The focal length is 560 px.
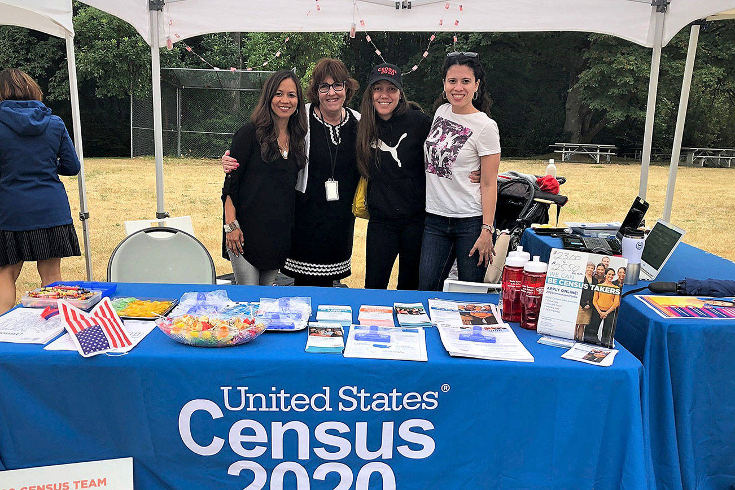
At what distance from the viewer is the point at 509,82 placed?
1686 centimetres

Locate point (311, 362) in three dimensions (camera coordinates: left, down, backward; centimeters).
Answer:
(15, 31, -149)

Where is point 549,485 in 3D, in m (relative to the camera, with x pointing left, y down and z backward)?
(-0.50, 0.66, -1.53)

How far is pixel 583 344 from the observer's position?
1.62 m

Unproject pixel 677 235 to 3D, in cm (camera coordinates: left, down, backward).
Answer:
(-113, -4, -202)

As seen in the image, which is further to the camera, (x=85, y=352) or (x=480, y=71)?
(x=480, y=71)

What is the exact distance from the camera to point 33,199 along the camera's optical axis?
2.94 meters

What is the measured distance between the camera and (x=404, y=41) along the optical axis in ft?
53.1

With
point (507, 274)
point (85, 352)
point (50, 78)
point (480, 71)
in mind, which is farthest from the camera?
point (50, 78)

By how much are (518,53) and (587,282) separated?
16.3 meters

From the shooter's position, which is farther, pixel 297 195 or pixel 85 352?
pixel 297 195

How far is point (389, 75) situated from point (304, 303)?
1168 millimetres

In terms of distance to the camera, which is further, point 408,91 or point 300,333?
point 408,91

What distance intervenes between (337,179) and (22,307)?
4.66ft

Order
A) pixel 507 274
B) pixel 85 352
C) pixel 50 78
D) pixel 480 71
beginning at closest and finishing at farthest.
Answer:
1. pixel 85 352
2. pixel 507 274
3. pixel 480 71
4. pixel 50 78

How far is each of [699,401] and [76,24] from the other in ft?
50.2

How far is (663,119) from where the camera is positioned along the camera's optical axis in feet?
52.6

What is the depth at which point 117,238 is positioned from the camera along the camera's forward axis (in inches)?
265

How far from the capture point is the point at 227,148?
1224 cm

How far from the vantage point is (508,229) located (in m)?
3.20

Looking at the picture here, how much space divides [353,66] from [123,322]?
1407cm

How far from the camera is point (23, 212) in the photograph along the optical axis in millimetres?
2932

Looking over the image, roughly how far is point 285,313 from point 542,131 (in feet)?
52.6
